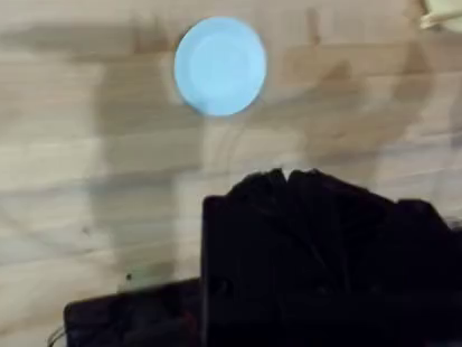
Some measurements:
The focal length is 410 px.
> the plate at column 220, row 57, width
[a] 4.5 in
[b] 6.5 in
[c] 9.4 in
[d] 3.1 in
[a] 4.5 in
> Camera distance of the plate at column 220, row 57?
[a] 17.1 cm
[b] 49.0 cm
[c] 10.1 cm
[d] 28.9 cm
[b] 49.0 cm
